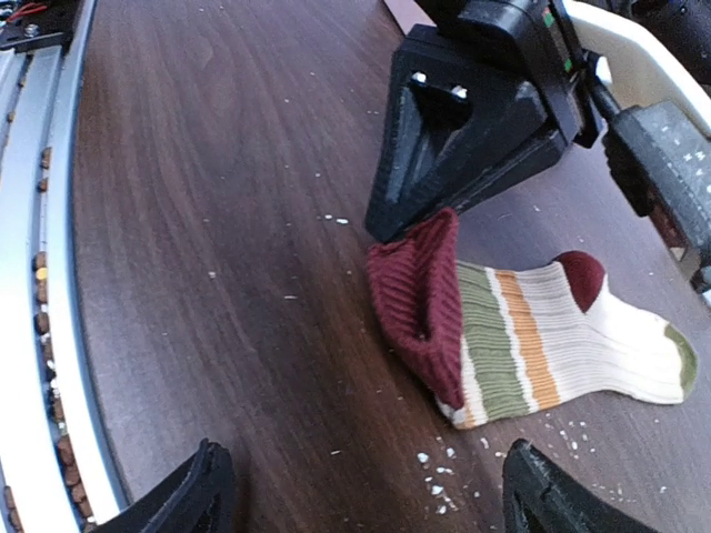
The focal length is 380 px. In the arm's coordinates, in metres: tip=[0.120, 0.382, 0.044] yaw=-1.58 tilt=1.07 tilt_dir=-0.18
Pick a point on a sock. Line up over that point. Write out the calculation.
Sock: at (504, 343)
Going straight down, the gripper lands at: (335, 474)
Error right in the image ≈ 0.084 m
Error up in the image ≈ 0.061 m
Image right, in the arm's axes = (cos(yaw), sin(yaw)) = (cos(-1.58), sin(-1.58)) = (-0.009, -1.000)
Image up, in the arm's axes = (-sin(yaw), cos(yaw)) = (1.000, -0.009)
Move = error right × image right + error up × image up = 0.084 × (-0.009, -1.000) + 0.061 × (1.000, -0.009) = (0.060, -0.085) m
Target = tip + move = (0.120, 0.382) + (0.060, -0.085) = (0.180, 0.297) m
Distance to move = √(0.060² + (-0.085)²) = 0.104 m
Lined up already (within 0.02 m)? 0.104 ≥ 0.02, so no
